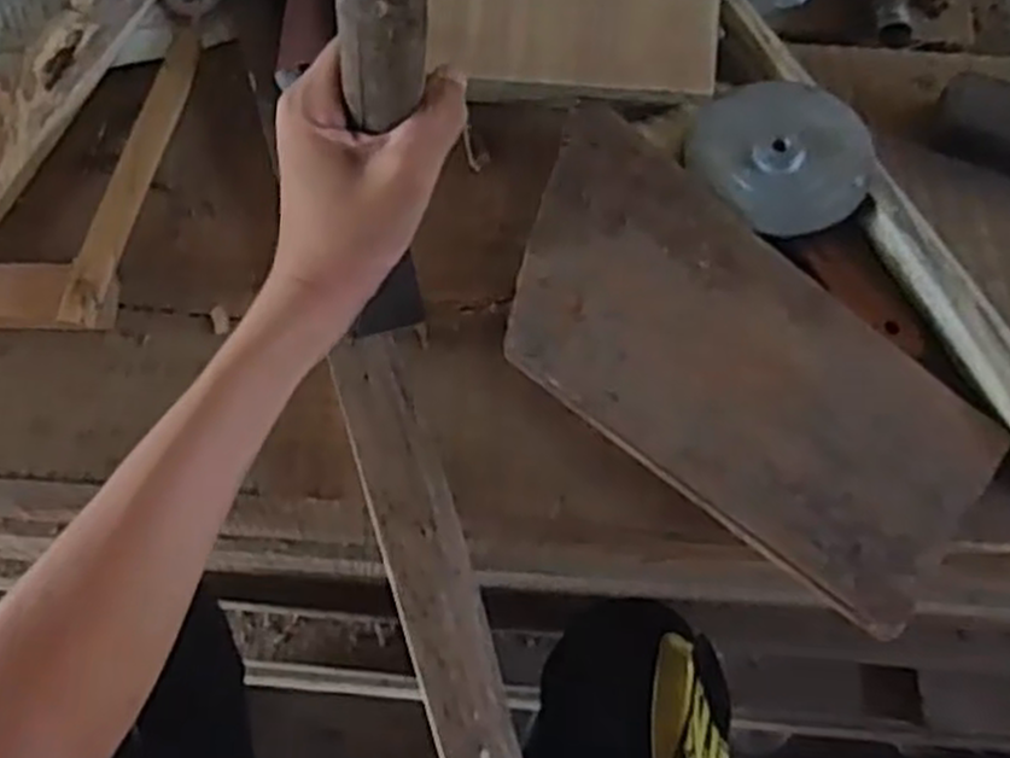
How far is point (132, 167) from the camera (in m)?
0.52
